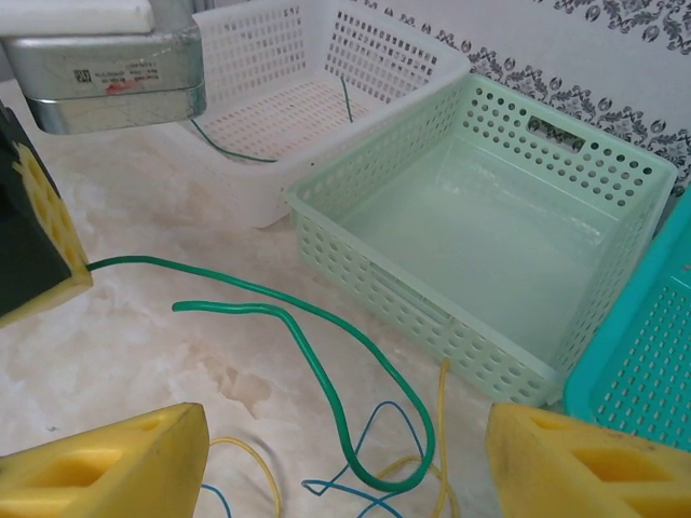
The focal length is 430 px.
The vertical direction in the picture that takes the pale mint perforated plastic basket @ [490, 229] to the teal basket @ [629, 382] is down.
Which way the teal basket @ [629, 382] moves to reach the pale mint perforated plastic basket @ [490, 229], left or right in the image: left.
